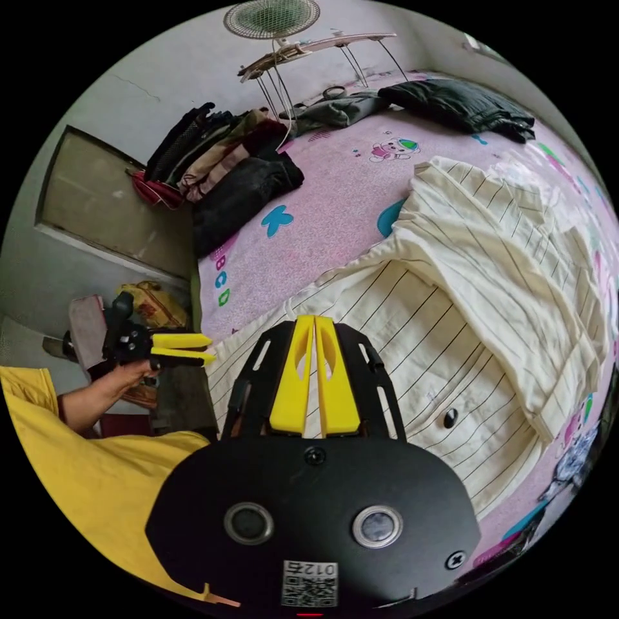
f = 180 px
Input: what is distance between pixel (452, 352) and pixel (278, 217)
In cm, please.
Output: 38.0 centimetres.
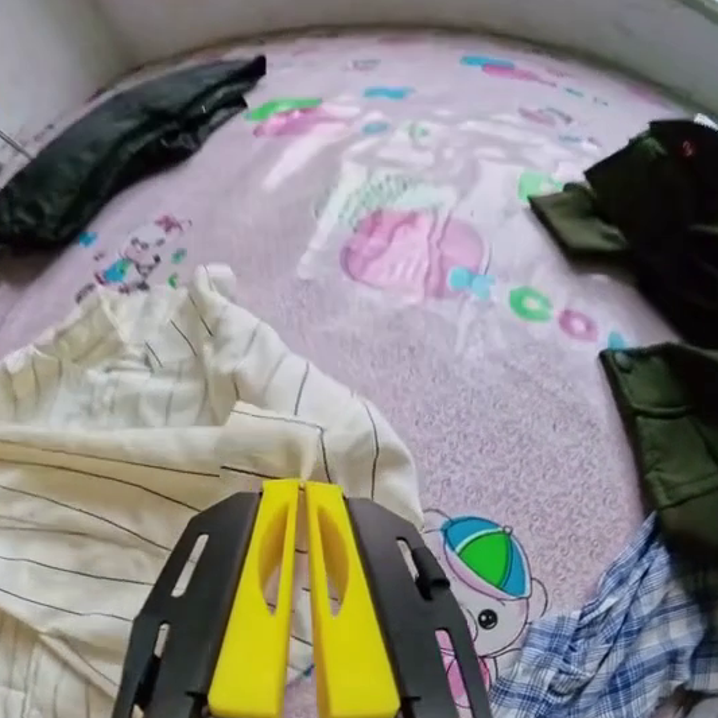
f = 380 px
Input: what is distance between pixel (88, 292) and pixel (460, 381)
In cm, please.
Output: 40.3 centimetres.
